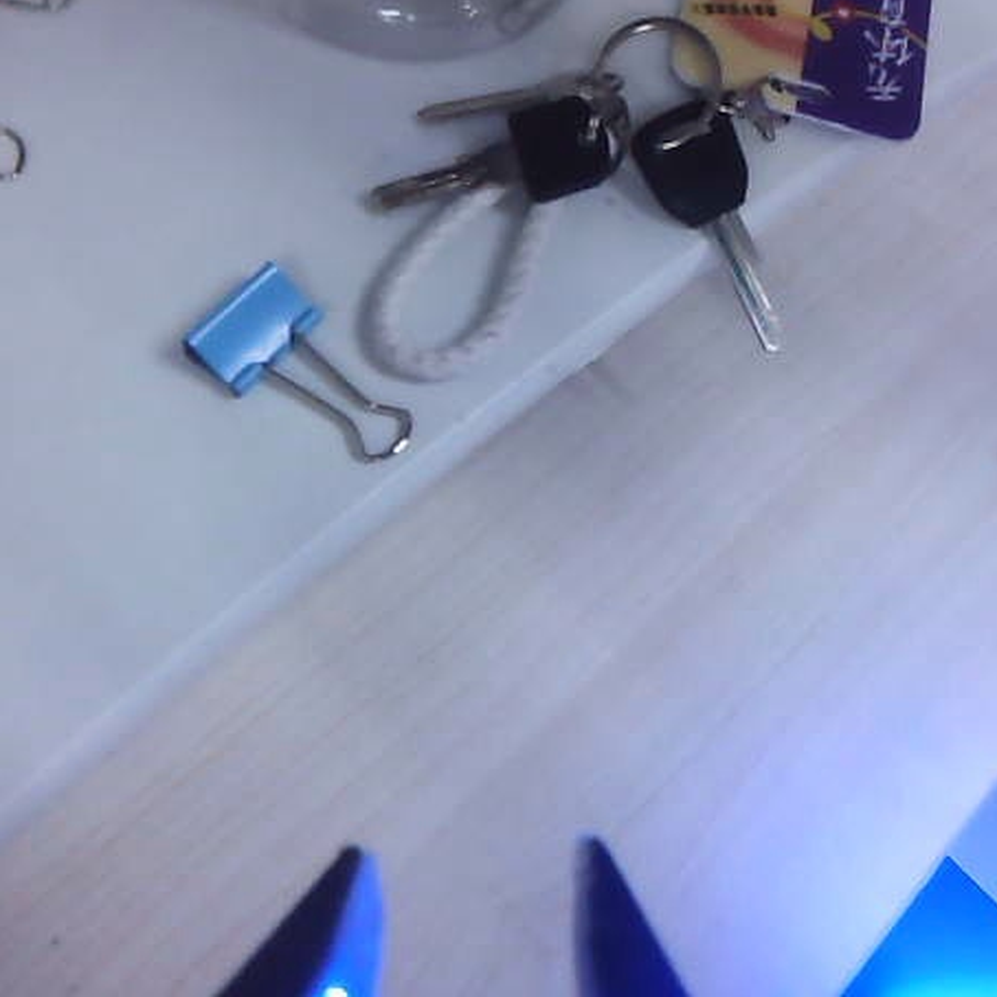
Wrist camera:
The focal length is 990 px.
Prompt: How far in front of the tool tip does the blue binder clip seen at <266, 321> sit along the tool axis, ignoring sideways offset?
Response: 0.134 metres

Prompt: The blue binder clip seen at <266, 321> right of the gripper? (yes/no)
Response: no

